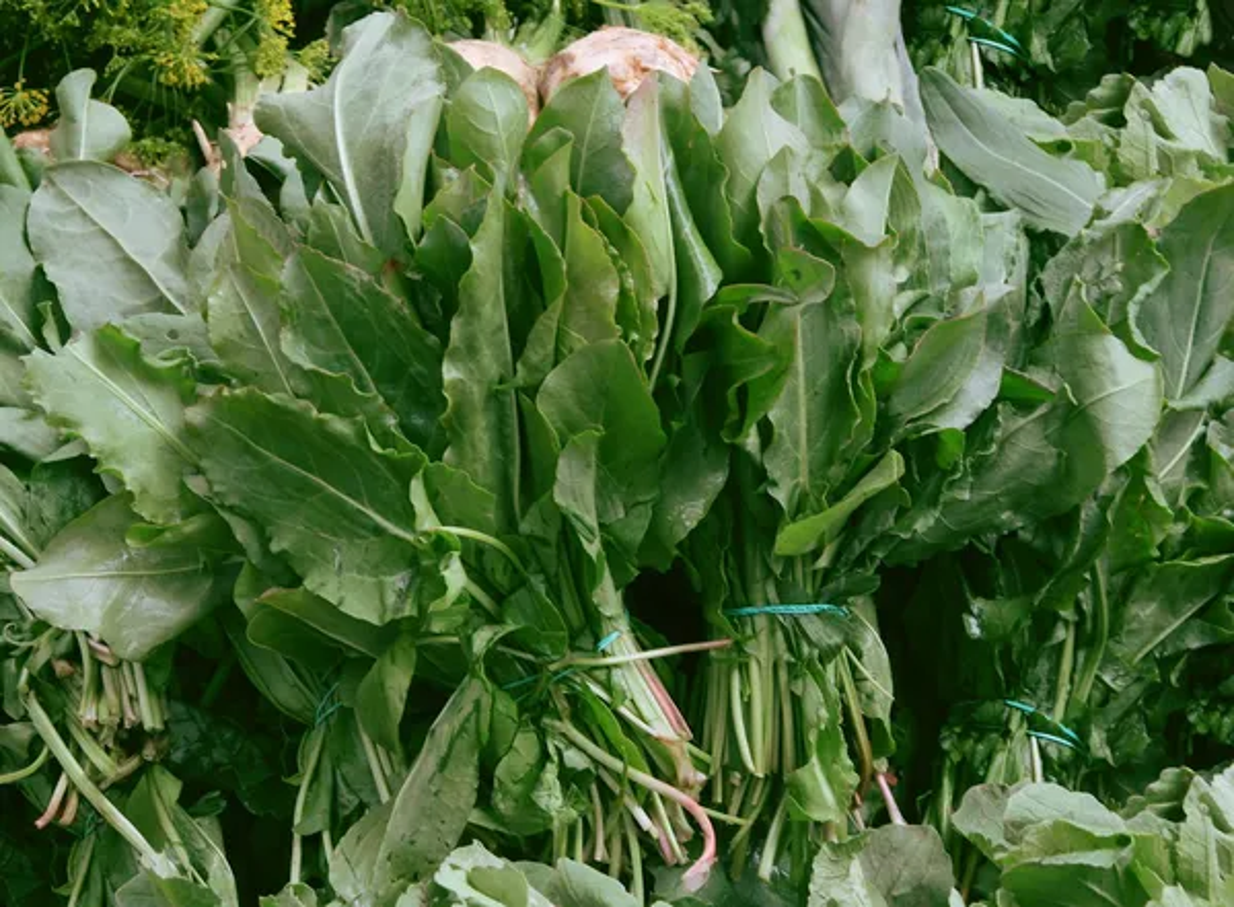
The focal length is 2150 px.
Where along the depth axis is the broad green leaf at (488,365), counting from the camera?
approx. 28.9 inches
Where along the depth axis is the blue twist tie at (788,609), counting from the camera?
approx. 30.4 inches
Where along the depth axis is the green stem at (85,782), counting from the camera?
approx. 31.1 inches
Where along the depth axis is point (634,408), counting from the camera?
approx. 28.9 inches
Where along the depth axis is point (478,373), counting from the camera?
approx. 28.8 inches
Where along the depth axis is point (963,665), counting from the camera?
approx. 32.5 inches
